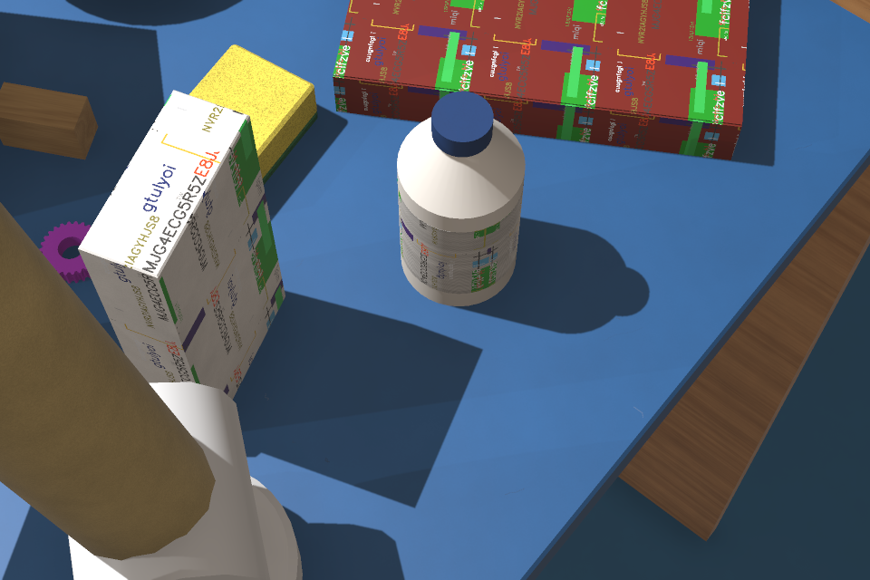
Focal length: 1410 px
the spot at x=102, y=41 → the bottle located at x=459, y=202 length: 12 inches
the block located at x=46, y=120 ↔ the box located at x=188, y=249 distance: 9 inches
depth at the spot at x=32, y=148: 33 inches
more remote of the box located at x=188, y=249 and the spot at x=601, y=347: the spot at x=601, y=347
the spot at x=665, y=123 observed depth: 32 inches
